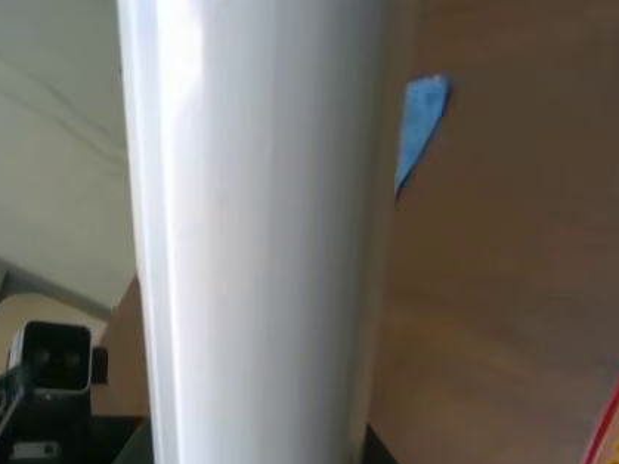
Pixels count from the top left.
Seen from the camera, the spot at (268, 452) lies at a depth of 2.4 inches.
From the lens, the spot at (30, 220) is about 57.5 inches away.
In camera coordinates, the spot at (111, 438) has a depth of 9.3 inches.
